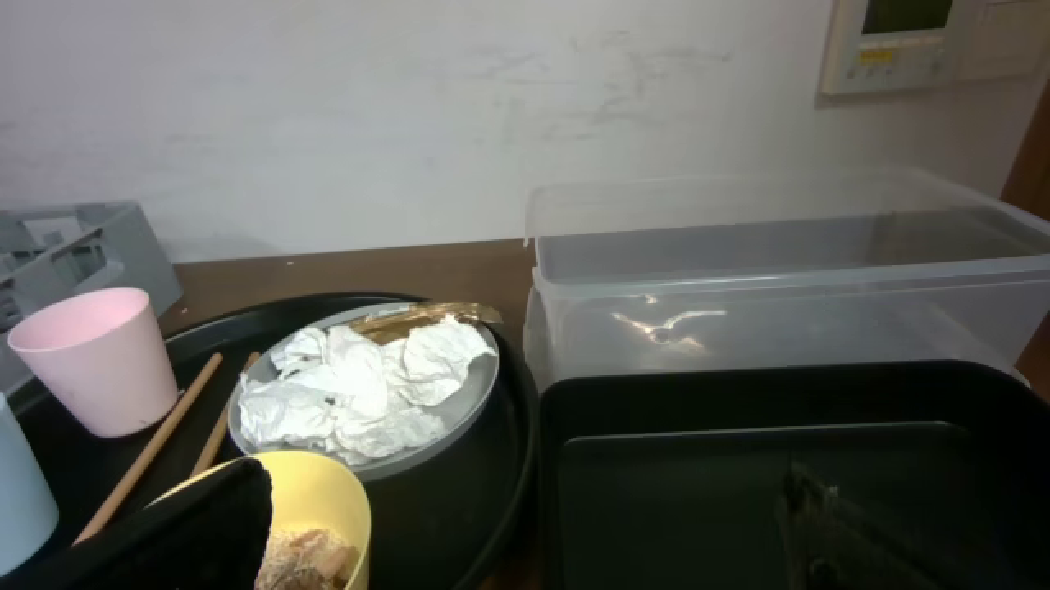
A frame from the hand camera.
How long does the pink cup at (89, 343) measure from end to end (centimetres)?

10.0cm.

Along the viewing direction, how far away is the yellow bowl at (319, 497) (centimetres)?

27.6cm.

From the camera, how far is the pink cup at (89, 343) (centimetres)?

32.1cm.

